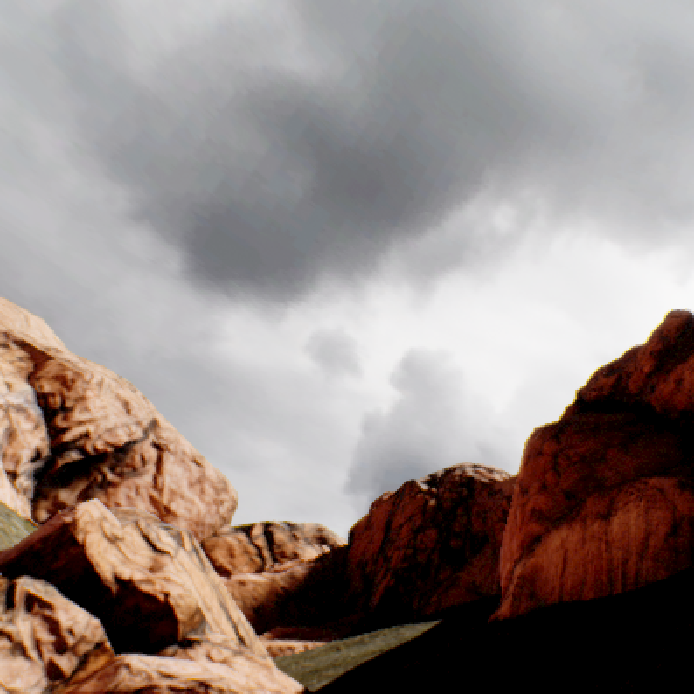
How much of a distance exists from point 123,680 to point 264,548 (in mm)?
55078

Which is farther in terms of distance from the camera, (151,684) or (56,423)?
(56,423)

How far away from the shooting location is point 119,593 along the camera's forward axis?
637 inches

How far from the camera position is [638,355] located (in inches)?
687

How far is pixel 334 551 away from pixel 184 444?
1278 inches

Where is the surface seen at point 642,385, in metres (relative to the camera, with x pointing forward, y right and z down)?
(17.28, 9.48, 1.21)

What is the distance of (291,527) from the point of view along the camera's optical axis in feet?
243

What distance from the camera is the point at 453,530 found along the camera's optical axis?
113 ft

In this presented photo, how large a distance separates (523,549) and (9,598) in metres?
13.6

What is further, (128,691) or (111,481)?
(111,481)

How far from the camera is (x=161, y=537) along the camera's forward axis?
785 inches

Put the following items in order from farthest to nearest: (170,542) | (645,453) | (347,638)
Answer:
(347,638) > (170,542) > (645,453)

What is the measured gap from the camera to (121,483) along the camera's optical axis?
59.9m

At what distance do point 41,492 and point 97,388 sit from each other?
1033 centimetres

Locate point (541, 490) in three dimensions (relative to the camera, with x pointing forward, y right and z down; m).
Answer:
(17.51, 6.18, 4.50)

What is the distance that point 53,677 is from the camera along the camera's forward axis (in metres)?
12.8

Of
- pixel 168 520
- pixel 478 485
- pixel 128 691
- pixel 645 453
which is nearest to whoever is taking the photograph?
pixel 128 691

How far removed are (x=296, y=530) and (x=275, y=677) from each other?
5877cm

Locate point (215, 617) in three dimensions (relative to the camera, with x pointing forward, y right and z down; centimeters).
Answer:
(1956, -426, 897)

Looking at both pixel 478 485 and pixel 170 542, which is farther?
pixel 478 485

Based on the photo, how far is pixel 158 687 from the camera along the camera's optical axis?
1136cm

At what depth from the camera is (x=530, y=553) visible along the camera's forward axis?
54.7 feet

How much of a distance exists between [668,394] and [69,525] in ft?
57.5
